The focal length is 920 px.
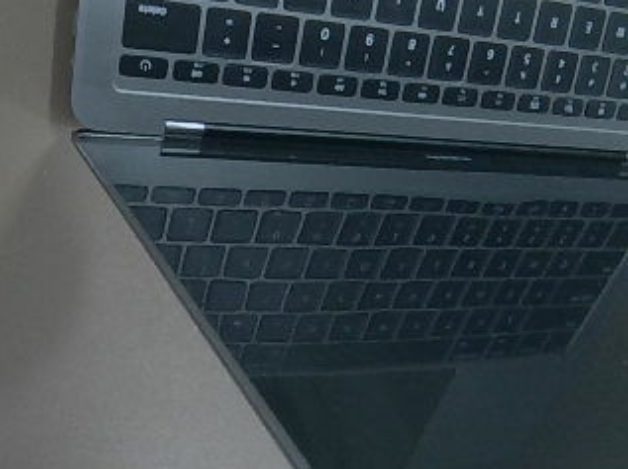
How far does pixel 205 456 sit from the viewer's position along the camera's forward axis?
14.68 inches

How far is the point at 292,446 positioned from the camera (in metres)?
0.171

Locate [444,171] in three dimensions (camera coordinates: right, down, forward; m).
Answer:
(0.049, -0.024, 0.355)

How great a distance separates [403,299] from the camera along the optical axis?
24.2cm

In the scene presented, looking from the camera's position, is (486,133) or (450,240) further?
(486,133)

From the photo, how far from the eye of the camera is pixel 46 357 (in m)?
0.326

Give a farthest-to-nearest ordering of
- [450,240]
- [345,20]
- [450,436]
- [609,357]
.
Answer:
[345,20] > [450,240] > [609,357] > [450,436]

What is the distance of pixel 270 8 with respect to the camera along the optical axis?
12.72 inches

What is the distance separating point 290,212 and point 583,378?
0.100 meters

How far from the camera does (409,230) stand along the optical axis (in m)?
0.289

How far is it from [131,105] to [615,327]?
16.5 cm

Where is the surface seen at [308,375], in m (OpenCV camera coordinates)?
(-0.001, 0.030, 0.195)

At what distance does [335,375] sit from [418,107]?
189 millimetres

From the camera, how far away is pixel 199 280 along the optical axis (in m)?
0.225

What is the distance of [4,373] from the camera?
1.049 feet

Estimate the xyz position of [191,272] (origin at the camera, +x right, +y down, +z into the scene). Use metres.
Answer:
(-0.031, 0.009, 0.229)

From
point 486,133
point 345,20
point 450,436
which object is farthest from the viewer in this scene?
point 486,133

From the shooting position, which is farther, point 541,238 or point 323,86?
point 323,86

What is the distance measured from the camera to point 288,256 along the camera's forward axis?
0.251 m

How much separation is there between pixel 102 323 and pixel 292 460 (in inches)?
7.13

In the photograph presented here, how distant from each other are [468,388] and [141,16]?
0.552ft

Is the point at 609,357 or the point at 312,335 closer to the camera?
the point at 312,335

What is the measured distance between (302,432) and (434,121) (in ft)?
0.711
